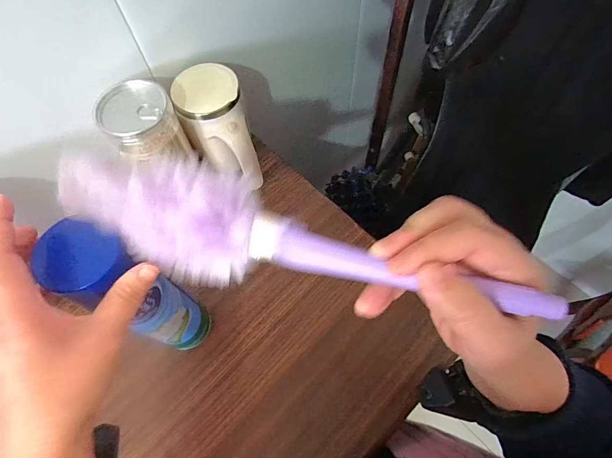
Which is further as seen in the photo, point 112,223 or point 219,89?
point 219,89

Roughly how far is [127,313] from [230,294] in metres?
0.243

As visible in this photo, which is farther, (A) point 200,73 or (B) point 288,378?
(A) point 200,73

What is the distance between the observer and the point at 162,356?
17.08 inches

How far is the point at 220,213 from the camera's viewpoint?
0.224m

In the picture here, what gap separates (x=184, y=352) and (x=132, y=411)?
0.086 m

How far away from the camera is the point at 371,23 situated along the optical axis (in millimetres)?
710

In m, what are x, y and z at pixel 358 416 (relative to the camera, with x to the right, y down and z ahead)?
(0.061, 0.219, 0.401)

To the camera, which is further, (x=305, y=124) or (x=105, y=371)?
(x=305, y=124)

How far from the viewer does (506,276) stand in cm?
19.0

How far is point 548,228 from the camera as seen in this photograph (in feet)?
4.674

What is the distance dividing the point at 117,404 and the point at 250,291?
0.677 ft

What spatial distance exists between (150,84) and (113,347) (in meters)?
0.314

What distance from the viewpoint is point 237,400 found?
0.409 meters

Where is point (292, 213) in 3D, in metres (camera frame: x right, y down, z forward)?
(-0.021, -0.023, 0.537)

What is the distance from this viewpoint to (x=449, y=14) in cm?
32.7

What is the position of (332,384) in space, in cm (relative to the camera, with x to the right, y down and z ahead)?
(3.1, 18.7, 41.5)

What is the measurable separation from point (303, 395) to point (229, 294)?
6.31 inches

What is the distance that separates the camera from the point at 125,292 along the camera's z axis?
0.757ft

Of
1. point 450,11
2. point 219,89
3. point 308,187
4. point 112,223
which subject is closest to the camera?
point 112,223

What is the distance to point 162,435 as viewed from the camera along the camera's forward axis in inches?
15.37

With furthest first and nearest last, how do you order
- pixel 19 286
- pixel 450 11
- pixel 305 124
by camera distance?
pixel 305 124 > pixel 450 11 > pixel 19 286

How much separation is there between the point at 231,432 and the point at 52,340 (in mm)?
263
